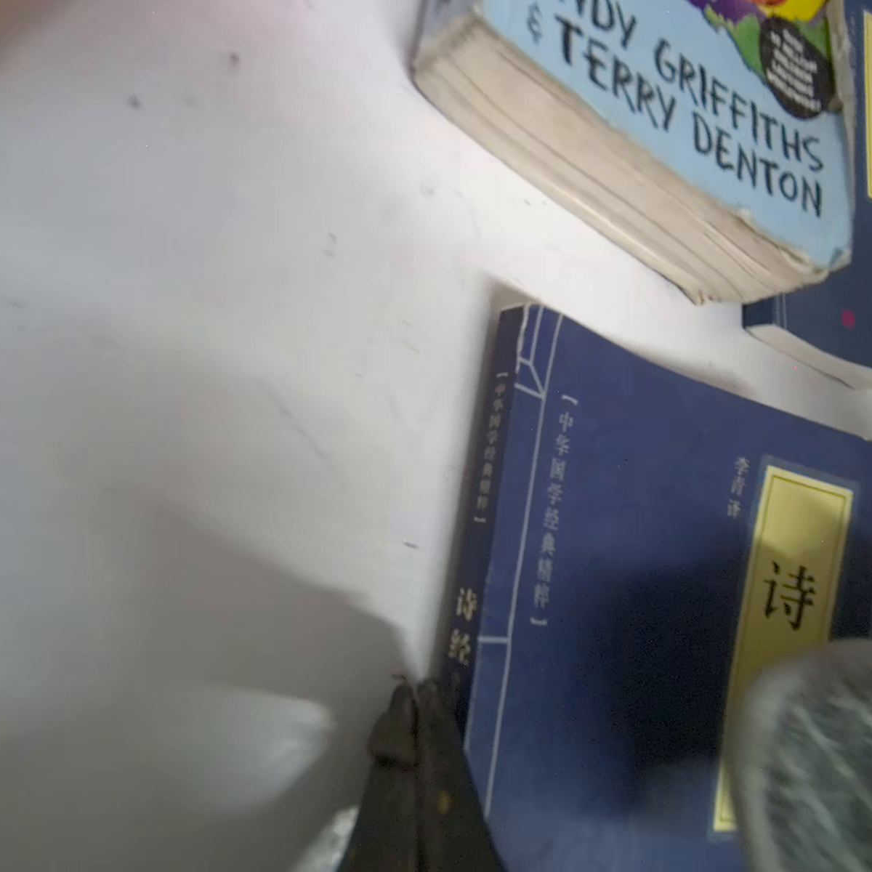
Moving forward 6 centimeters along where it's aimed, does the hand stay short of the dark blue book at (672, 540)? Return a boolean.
False
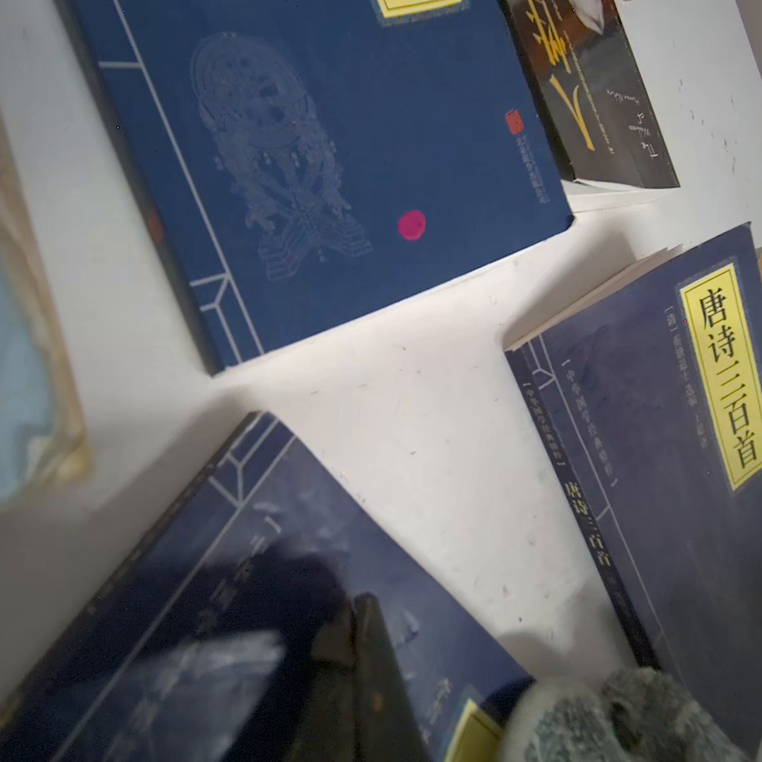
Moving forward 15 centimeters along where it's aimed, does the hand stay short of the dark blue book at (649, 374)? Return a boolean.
False
